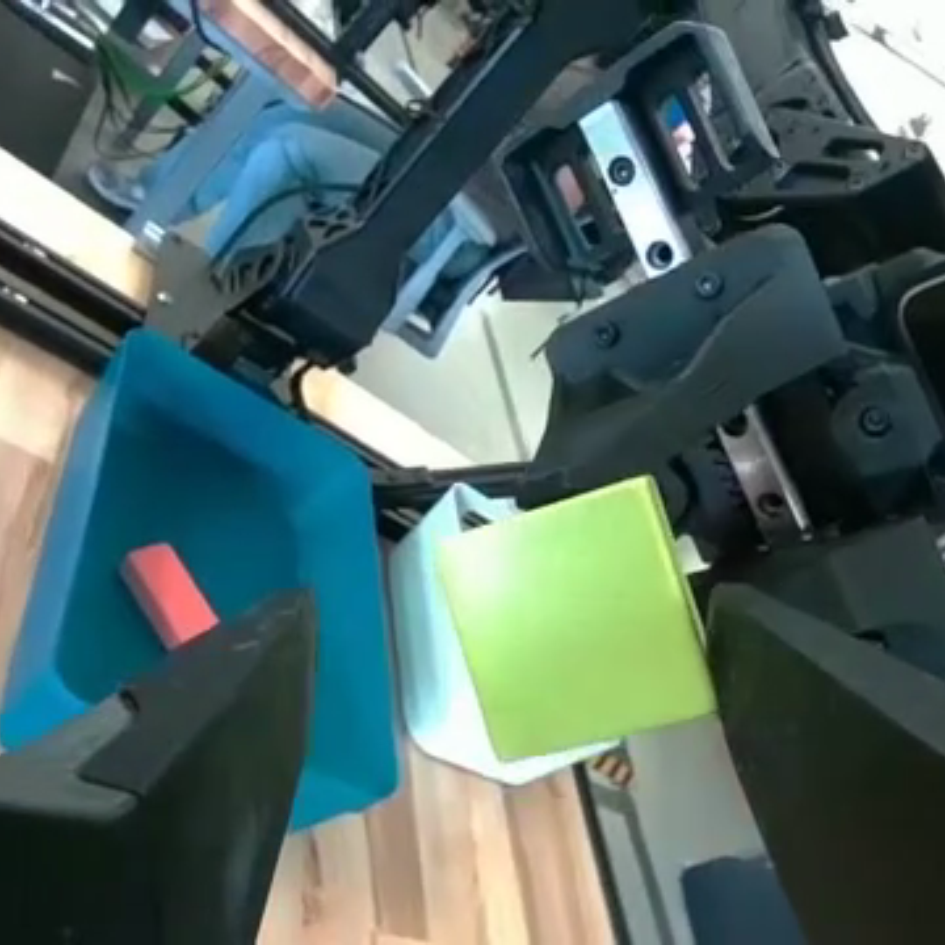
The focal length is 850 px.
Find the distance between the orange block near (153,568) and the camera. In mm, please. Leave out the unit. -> 458
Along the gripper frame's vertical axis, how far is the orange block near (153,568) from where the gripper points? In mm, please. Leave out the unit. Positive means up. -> -145
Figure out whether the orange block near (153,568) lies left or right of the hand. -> left
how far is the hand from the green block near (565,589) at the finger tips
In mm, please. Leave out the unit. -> 7
